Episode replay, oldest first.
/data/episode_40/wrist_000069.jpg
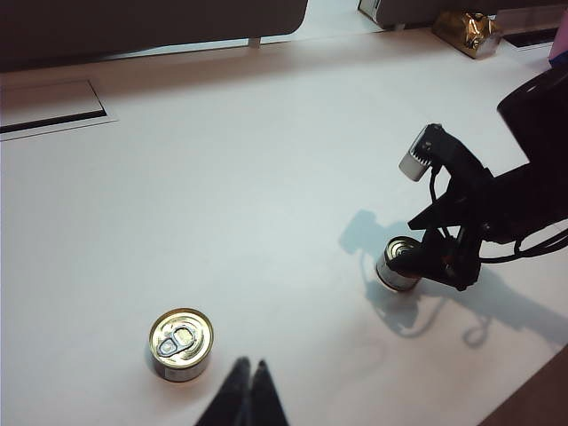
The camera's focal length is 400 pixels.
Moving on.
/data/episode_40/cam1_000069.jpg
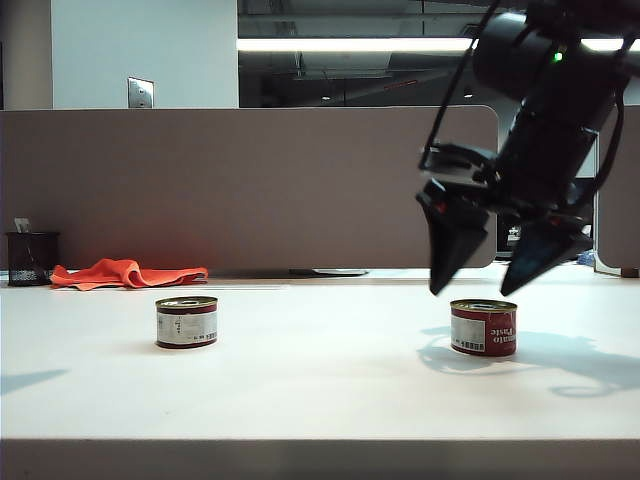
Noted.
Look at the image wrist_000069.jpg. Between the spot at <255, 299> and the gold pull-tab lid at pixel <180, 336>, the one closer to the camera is the gold pull-tab lid at pixel <180, 336>.
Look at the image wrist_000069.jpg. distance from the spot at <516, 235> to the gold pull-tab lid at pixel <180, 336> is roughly 30 centimeters
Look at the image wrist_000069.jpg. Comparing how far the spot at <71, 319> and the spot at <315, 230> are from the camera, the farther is the spot at <315, 230>.
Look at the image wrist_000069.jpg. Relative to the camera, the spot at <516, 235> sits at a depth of 36 centimeters.
